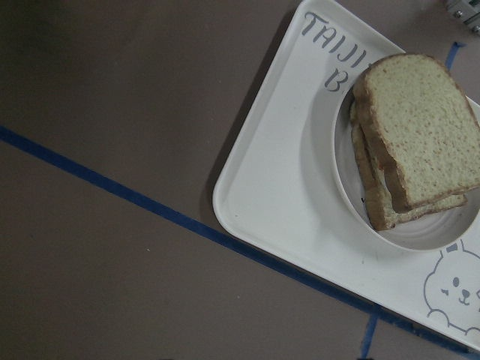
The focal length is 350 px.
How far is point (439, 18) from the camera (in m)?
0.426
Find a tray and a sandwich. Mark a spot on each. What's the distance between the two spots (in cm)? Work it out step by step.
Tray: pixel (270, 196), depth ≈ 32.9 cm
Sandwich: pixel (415, 135), depth ≈ 31.5 cm
Difference in the image plane ≈ 14.2 cm
Depth difference = 32.9 - 31.5 = 1.4 cm
Distance = sqrt(difference in the image plane^2 + depth difference^2) = sqrt(14.2^2 + 1.4^2) = 14.3 cm
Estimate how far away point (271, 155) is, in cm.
33.5
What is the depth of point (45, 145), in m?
0.278
